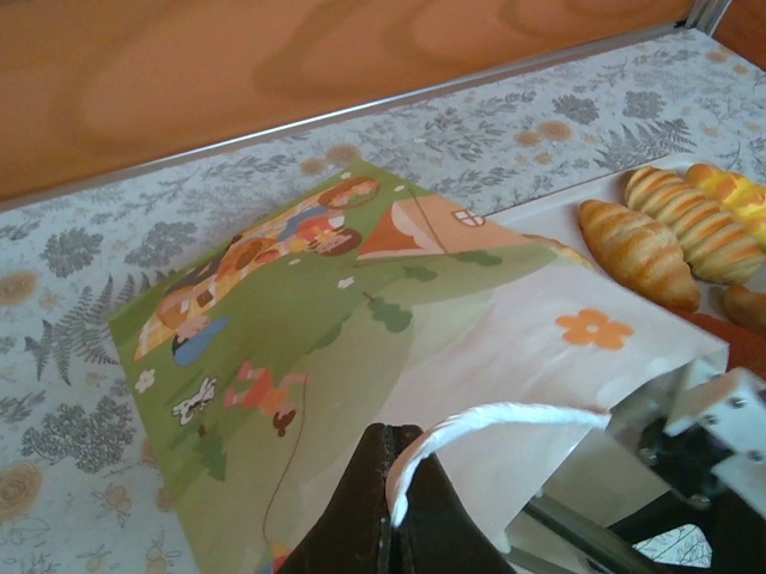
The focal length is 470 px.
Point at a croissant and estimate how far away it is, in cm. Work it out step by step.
Location: (639, 251)
Edges: (579, 220), (696, 283)
Size in the image = √((696 − 579)² + (283 − 220)²) = 133 px
Physical size ≈ 11.7 cm
Depth = focal length × physical size ÷ size in the image = 470 × 11.7 ÷ 133 = 41.3 cm
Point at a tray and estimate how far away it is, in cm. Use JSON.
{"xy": [548, 215], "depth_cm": 48.6}
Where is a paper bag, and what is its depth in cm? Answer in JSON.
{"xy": [376, 301], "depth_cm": 20.9}
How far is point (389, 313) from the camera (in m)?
0.20
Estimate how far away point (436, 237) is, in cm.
23.7
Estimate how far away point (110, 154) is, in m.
0.54
